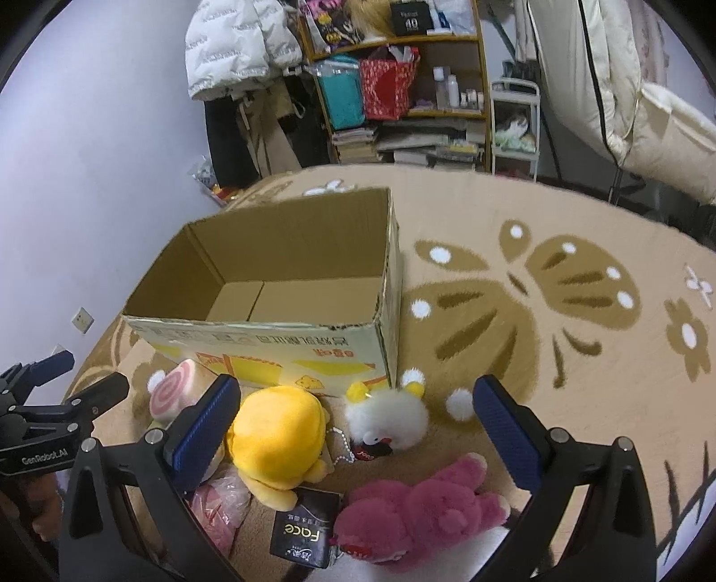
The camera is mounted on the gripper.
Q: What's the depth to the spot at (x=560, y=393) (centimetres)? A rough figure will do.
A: 18
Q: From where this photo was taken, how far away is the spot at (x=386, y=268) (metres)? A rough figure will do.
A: 0.16
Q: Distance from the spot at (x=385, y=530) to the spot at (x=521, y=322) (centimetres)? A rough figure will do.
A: 22
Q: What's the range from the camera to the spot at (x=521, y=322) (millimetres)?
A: 236
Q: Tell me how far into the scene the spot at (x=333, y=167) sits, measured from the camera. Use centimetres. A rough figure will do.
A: 59
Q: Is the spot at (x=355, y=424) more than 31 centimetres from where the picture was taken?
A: no
